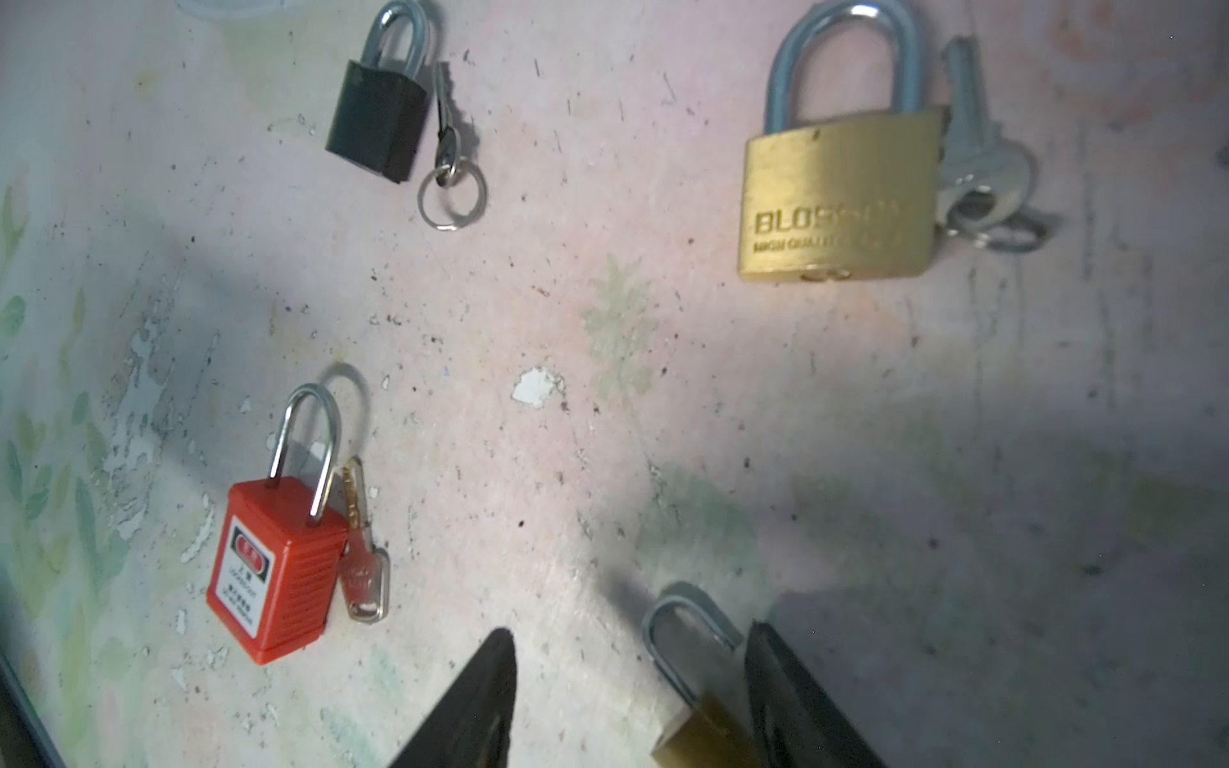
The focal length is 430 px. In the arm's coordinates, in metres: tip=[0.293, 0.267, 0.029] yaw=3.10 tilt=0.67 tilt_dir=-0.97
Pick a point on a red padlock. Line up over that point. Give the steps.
Red padlock: at (283, 534)
Going straight down, the gripper lands at: (648, 620)
Error right in the image ≈ -0.116 m
Error up in the image ≈ 0.014 m
Image right, in the arm's axes = (cos(yaw), sin(yaw)) = (cos(3.10), sin(3.10)) = (-0.999, 0.042)
Image up, in the arm's axes = (-sin(yaw), cos(yaw)) = (-0.042, -0.999)
Move = error right × image right + error up × image up = -0.116 × (-0.999, 0.042) + 0.014 × (-0.042, -0.999) = (0.115, -0.019) m
Target = tip + move = (0.293, 0.267) + (0.115, -0.019) = (0.408, 0.248) m
Length of the move = √(0.115² + (-0.019)²) = 0.117 m
Already lined up (within 0.02 m)? 0.117 ≥ 0.02, so no
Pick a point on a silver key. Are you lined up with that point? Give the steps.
Silver key: at (988, 166)
Going straight down, the gripper lands at: (648, 620)
Error right in the image ≈ 0.071 m
Error up in the image ≈ 0.091 m
Image right, in the arm's axes = (cos(yaw), sin(yaw)) = (cos(3.10), sin(3.10)) = (-0.999, 0.042)
Image up, in the arm's axes = (-sin(yaw), cos(yaw)) = (-0.042, -0.999)
Move = error right × image right + error up × image up = 0.071 × (-0.999, 0.042) + 0.091 × (-0.042, -0.999) = (-0.075, -0.088) m
Target = tip + move = (0.293, 0.267) + (-0.075, -0.088) = (0.218, 0.179) m
Length of the move = √((-0.075)² + (-0.088)²) = 0.116 m
Lined up (within 0.02 m)? 0.116 ≥ 0.02, so no
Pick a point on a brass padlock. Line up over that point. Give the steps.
Brass padlock: at (842, 180)
Going straight down, the gripper lands at: (648, 620)
Error right in the image ≈ 0.046 m
Error up in the image ≈ 0.090 m
Image right, in the arm's axes = (cos(yaw), sin(yaw)) = (cos(3.10), sin(3.10)) = (-0.999, 0.042)
Image up, in the arm's axes = (-sin(yaw), cos(yaw)) = (-0.042, -0.999)
Move = error right × image right + error up × image up = 0.046 × (-0.999, 0.042) + 0.090 × (-0.042, -0.999) = (-0.050, -0.088) m
Target = tip + move = (0.293, 0.267) + (-0.050, -0.088) = (0.243, 0.179) m
Length of the move = √((-0.050)² + (-0.088)²) = 0.101 m
Already lined up (within 0.02 m)? 0.101 ≥ 0.02, so no
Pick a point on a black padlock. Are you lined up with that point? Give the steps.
Black padlock: at (381, 102)
Going straight down, the gripper lands at: (648, 620)
Error right in the image ≈ -0.080 m
Error up in the image ≈ 0.141 m
Image right, in the arm's axes = (cos(yaw), sin(yaw)) = (cos(3.10), sin(3.10)) = (-0.999, 0.042)
Image up, in the arm's axes = (-sin(yaw), cos(yaw)) = (-0.042, -0.999)
Move = error right × image right + error up × image up = -0.080 × (-0.999, 0.042) + 0.141 × (-0.042, -0.999) = (0.074, -0.144) m
Target = tip + move = (0.293, 0.267) + (0.074, -0.144) = (0.367, 0.123) m
Length of the move = √(0.074² + (-0.144)²) = 0.162 m
Lined up (within 0.02 m)? 0.162 ≥ 0.02, so no
